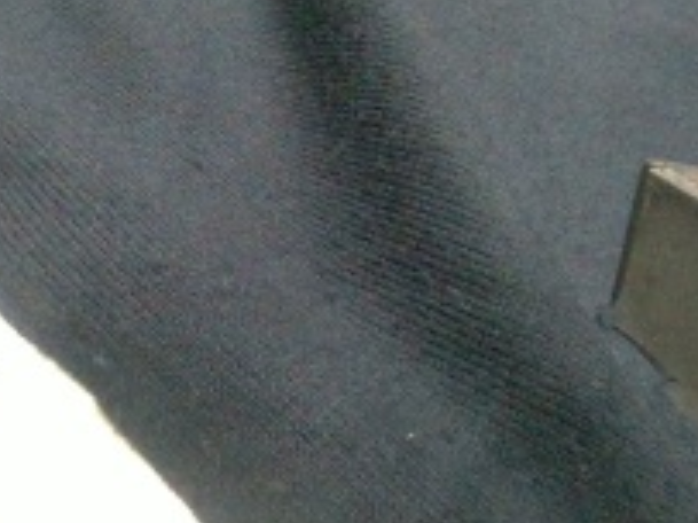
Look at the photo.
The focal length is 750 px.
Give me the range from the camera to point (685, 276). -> Maybe 88 millimetres.
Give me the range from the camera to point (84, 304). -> Maybe 120 millimetres.
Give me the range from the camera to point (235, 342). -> Maybe 124 millimetres.
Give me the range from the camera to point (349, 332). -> Maybe 136 millimetres.
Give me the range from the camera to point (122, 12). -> Maybe 170 millimetres.
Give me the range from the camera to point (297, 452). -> Maybe 118 millimetres.
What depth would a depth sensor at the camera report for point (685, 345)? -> 90 millimetres, roughly.
